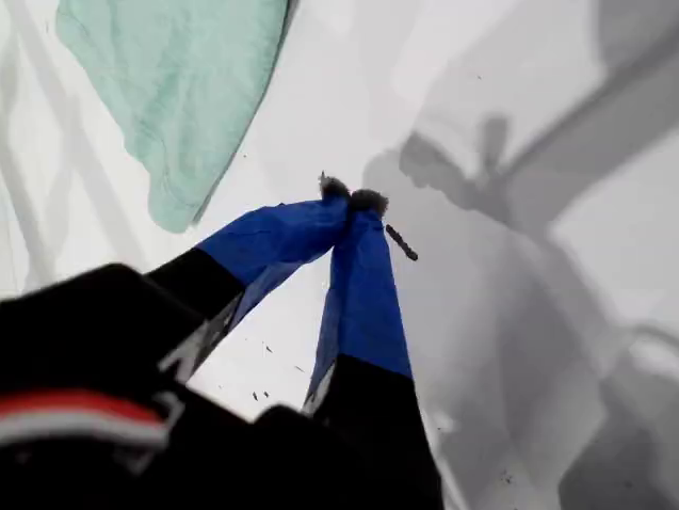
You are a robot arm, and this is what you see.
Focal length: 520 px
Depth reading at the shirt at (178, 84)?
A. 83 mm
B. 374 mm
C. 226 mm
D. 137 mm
C
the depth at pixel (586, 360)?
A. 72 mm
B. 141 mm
B
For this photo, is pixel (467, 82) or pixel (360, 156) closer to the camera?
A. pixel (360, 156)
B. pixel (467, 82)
B
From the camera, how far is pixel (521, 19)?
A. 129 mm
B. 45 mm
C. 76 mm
A
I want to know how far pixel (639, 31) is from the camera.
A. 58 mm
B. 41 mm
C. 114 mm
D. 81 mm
C
